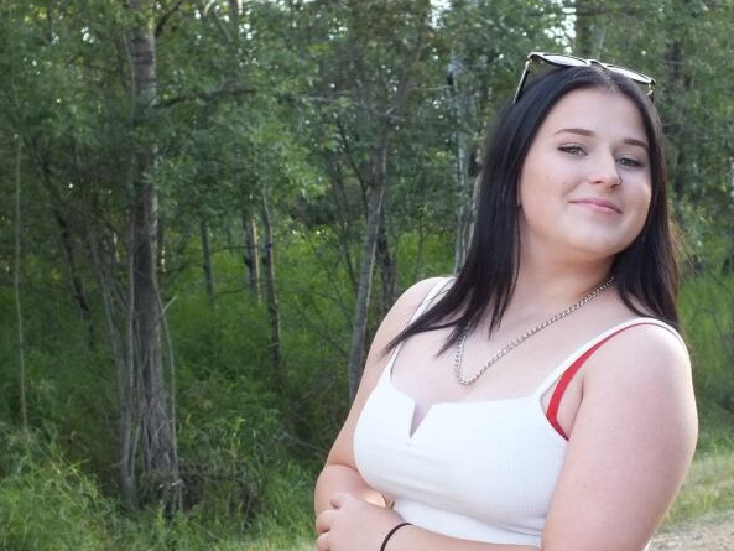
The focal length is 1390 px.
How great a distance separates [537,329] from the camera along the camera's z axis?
89.2 inches

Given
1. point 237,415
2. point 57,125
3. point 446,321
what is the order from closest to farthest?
point 446,321 < point 57,125 < point 237,415

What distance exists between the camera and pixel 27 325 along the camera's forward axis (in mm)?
12886

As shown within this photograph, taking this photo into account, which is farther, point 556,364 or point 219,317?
point 219,317

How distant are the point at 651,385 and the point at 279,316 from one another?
12.4m

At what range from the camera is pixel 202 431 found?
39.7 ft

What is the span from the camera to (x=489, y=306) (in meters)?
2.41

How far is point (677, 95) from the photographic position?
1385 centimetres

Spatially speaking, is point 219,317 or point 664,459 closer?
point 664,459

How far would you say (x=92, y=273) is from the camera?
1188 cm

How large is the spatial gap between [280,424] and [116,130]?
380 centimetres

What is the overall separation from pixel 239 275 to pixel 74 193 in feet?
15.9

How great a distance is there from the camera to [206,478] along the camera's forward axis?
1162cm

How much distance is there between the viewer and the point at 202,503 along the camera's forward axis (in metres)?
11.4

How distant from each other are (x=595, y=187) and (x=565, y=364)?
31cm

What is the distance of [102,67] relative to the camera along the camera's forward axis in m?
10.6

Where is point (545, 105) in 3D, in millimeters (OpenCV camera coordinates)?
(300, -285, 2334)

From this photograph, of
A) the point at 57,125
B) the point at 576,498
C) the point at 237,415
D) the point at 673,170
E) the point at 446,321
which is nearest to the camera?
the point at 576,498

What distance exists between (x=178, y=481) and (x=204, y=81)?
3312mm

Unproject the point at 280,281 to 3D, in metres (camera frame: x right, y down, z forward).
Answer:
(-0.93, 0.07, 14.95)

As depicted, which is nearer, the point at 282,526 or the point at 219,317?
the point at 282,526

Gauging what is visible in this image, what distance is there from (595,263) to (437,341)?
1.04 ft

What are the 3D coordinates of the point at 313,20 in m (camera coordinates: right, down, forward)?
(-0.44, -2.12, 11.60)
